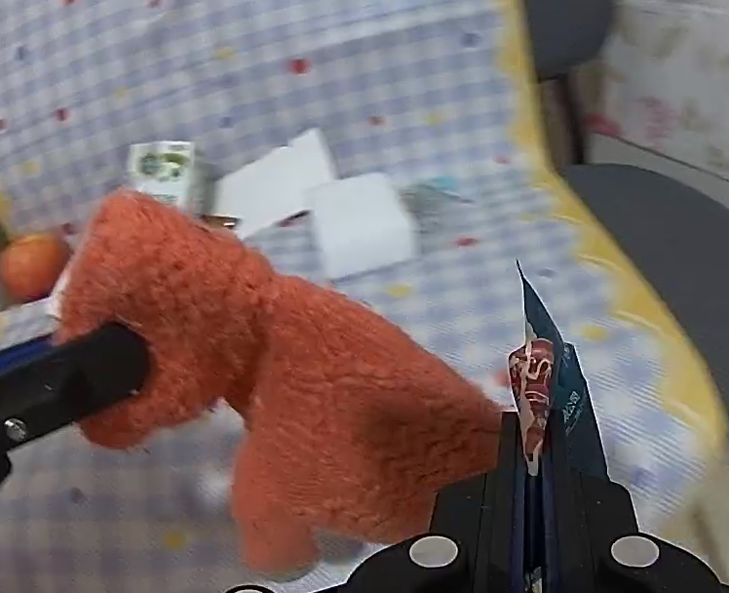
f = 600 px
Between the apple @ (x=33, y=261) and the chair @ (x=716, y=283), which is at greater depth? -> the apple
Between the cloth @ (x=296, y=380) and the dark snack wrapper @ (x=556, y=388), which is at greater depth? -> the cloth
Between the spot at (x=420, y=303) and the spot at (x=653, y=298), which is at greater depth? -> the spot at (x=420, y=303)
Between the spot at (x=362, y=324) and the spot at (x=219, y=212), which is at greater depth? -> the spot at (x=219, y=212)
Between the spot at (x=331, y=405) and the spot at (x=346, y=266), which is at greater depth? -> the spot at (x=346, y=266)
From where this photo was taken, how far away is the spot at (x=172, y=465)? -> 12.3 inches
